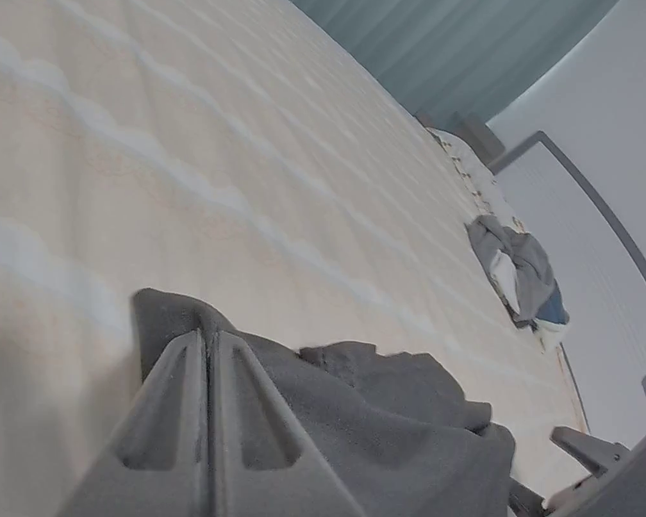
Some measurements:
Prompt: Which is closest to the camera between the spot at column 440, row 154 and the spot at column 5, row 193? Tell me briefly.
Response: Looks like the spot at column 5, row 193.

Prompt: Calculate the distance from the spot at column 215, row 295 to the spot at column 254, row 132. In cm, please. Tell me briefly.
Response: Best guess: 13.6 centimeters.

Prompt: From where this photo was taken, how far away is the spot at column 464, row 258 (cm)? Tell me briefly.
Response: 57.0 centimeters from the camera.

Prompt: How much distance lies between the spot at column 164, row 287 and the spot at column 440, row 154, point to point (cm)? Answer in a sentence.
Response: That's roughly 130.9 centimeters.

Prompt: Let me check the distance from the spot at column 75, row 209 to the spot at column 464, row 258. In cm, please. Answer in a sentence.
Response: That's roughly 57.4 centimeters.

